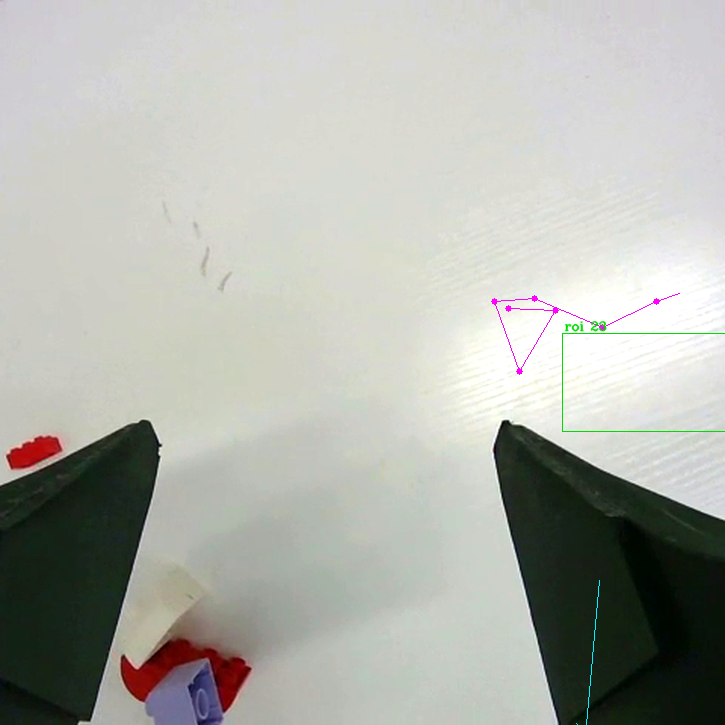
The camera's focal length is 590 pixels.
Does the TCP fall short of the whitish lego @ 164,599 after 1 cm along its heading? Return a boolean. True
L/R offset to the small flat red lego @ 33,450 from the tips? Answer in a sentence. Taken left-right from the claw, the small flat red lego @ 33,450 is located 17.3 cm left.
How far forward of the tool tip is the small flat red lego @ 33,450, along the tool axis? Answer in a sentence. The approach depth from the fingertips to the small flat red lego @ 33,450 is about 9.7 cm.
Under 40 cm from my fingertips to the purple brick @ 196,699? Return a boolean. True
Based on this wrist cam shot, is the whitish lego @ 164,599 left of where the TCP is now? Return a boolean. True
